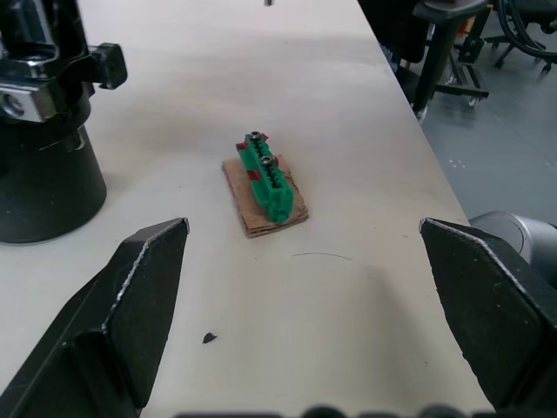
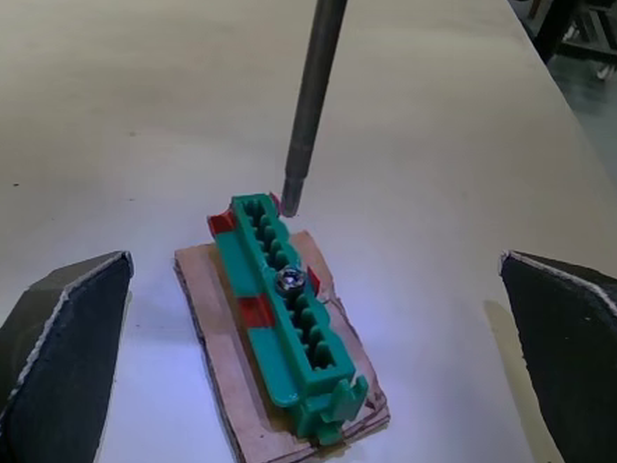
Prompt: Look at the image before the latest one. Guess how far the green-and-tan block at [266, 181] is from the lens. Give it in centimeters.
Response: 13.8 cm.

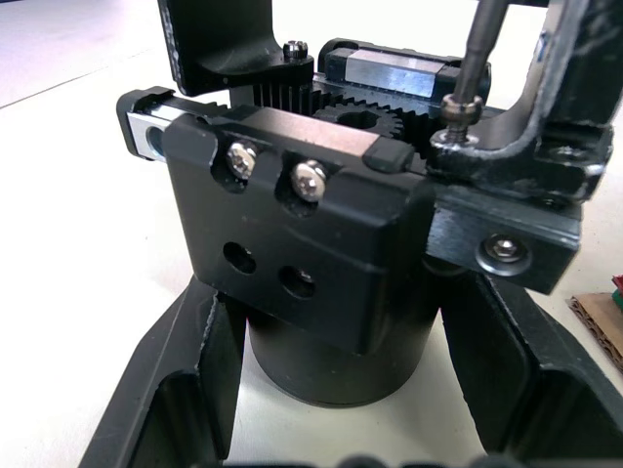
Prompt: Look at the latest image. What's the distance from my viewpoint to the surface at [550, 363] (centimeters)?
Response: 5.6 cm.

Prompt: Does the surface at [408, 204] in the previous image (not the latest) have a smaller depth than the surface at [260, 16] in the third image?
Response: Nope.

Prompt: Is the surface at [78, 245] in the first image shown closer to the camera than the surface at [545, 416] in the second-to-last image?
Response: Nope.

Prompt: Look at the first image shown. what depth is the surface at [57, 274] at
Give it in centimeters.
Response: 11.8 cm.

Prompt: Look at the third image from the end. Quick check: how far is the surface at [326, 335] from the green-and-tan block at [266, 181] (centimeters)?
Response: 6.3 cm.

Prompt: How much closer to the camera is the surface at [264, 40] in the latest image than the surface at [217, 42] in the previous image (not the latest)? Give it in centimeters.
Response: 11.7 cm.

